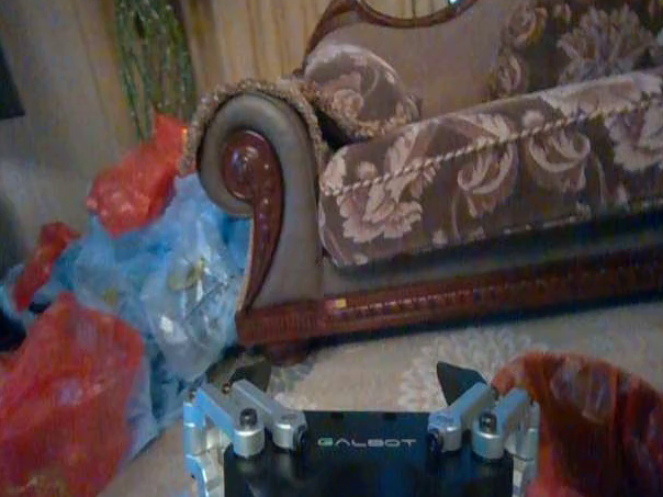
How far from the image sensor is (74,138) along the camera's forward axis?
1.900 m

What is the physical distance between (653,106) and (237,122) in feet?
3.051

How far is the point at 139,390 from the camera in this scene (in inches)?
35.18

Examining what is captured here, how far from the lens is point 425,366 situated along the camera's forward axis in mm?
964

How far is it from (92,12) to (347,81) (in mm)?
1754

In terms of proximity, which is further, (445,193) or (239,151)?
(239,151)

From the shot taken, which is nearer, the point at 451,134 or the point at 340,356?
the point at 451,134

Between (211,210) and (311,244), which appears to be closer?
(311,244)

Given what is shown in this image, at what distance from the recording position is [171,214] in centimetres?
121.2

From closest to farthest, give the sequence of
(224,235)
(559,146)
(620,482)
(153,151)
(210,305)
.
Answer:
(620,482) < (559,146) < (210,305) < (224,235) < (153,151)

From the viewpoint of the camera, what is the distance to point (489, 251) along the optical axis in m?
0.926

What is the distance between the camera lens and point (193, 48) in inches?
89.94

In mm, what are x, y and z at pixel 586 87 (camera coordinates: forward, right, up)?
(821, 595, 282)

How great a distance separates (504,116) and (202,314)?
870 mm

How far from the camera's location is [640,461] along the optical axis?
1.453 ft

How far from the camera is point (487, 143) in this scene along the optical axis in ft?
2.623

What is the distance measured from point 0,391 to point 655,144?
1454 millimetres

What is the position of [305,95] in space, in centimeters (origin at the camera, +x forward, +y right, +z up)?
(92.9, -6.6, 29.6)

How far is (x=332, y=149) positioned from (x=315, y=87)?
0.129 m

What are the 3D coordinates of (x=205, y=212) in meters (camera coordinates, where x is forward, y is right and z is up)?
(1.119, -0.390, 0.084)

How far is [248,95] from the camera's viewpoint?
880 mm

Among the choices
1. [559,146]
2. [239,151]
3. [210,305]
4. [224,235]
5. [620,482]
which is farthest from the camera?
[224,235]

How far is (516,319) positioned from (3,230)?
7.240 ft
